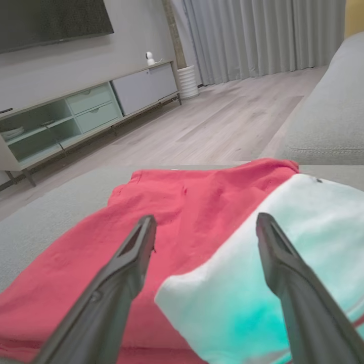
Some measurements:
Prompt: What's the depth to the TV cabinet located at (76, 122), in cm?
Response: That's 205.5 cm.

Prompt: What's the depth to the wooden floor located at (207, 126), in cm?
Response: That's 199.8 cm.

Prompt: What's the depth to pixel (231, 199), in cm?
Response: That's 24.3 cm.

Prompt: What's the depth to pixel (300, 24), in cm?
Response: That's 293.1 cm.

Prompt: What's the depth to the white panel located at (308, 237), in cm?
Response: That's 13.4 cm.

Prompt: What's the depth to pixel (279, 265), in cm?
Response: That's 7.4 cm.

